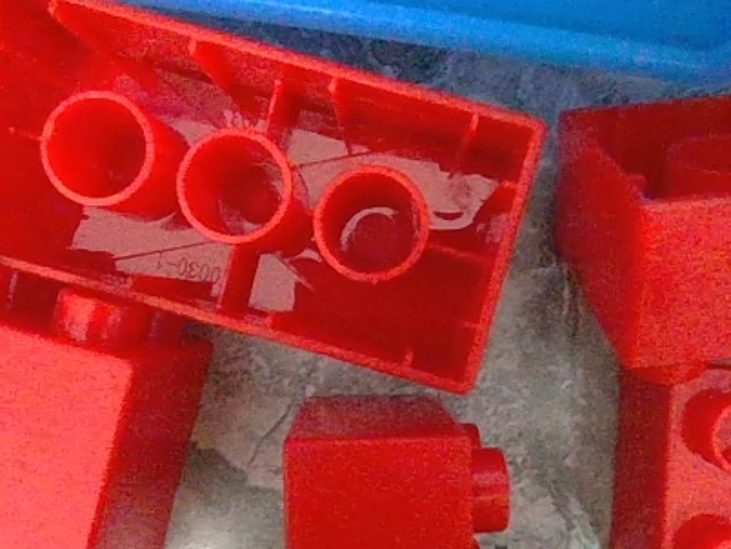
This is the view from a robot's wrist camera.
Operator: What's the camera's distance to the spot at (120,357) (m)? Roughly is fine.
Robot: 0.07
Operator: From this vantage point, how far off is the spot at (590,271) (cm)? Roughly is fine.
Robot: 9
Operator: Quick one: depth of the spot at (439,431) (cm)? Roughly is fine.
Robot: 7
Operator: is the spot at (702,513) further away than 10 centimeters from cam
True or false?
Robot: false
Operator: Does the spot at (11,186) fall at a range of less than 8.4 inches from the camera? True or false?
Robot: true
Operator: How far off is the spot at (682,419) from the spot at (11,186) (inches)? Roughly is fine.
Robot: 3
